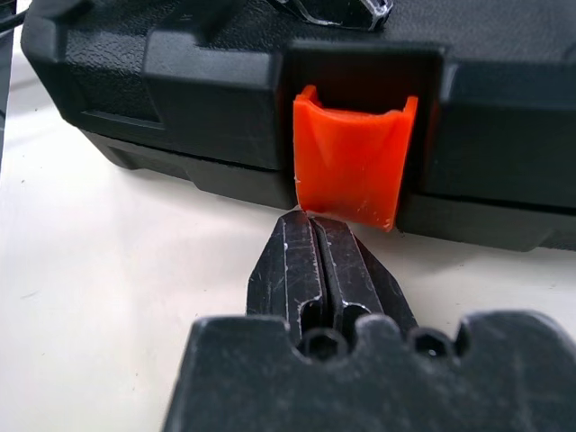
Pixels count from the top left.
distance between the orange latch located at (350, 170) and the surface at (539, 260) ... 66 millimetres
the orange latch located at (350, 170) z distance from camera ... 86 millimetres
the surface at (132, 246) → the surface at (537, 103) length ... 131 millimetres
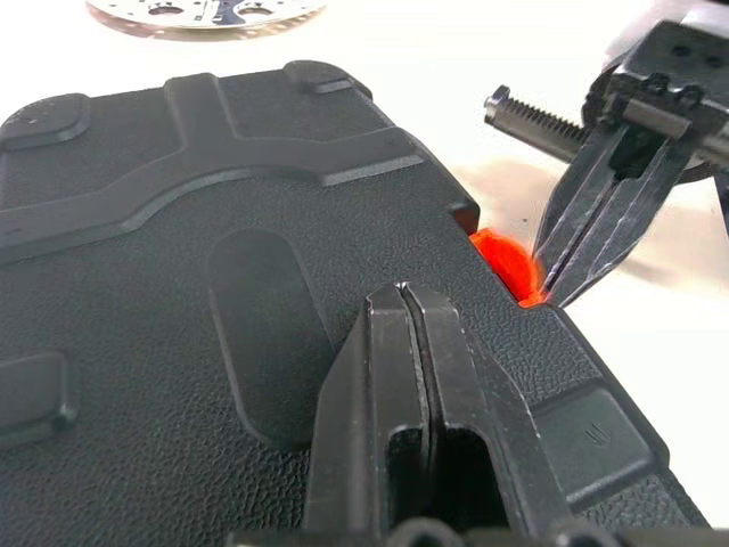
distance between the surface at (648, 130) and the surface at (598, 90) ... 26 millimetres
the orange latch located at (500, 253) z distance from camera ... 125 millimetres
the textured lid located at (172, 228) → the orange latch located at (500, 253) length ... 88 millimetres
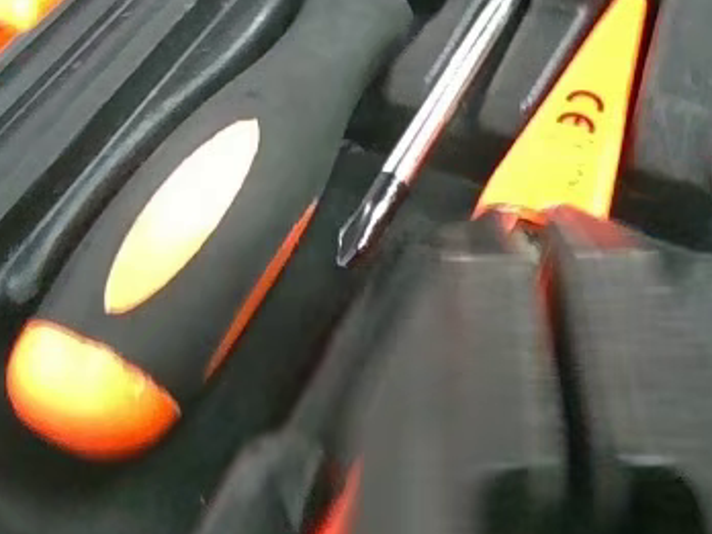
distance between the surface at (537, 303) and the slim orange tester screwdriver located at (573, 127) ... 43 millimetres
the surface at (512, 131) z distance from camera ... 113 millimetres
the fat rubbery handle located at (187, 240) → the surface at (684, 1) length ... 83 millimetres
